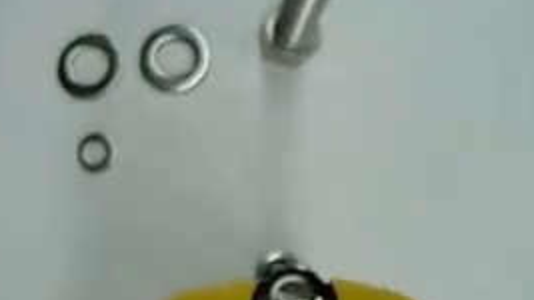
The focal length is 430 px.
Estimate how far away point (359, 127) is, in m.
0.214
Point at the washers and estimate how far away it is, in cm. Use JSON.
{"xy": [175, 59], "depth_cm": 20.9}
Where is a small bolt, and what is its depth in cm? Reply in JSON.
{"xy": [289, 293], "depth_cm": 12.1}
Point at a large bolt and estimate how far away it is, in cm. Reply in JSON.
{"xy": [303, 3], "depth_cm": 17.3}
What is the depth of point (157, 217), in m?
0.185
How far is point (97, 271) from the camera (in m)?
0.172
